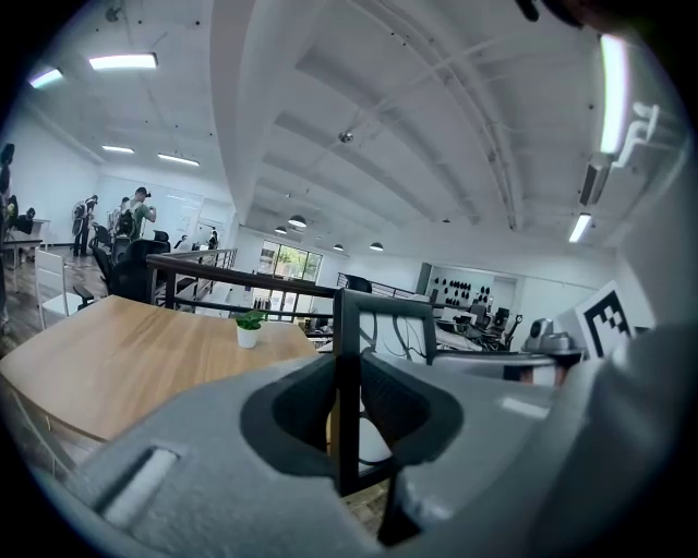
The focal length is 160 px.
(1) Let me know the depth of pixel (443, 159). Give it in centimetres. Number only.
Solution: 257.3
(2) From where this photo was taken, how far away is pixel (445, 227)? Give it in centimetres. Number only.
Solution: 521.0
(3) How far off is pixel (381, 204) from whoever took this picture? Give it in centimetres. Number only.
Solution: 528.5
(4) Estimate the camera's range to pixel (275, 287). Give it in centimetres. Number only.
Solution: 107.5
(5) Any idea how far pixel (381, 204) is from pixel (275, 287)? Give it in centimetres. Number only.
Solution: 516.3
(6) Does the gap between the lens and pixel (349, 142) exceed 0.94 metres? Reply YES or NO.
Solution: YES.
